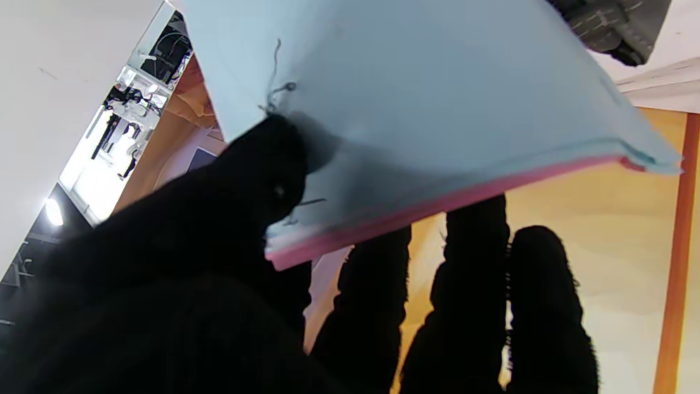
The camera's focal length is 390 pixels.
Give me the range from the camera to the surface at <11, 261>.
The camera is 1063 mm from the surface at <11, 261>.

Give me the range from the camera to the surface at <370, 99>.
The camera is 116 mm from the surface at <370, 99>.

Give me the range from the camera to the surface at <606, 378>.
The camera is 347 mm from the surface at <606, 378>.

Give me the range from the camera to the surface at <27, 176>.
The camera is 1018 mm from the surface at <27, 176>.

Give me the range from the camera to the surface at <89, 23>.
The camera is 982 mm from the surface at <89, 23>.

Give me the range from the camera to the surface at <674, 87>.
The camera is 391 mm from the surface at <674, 87>.

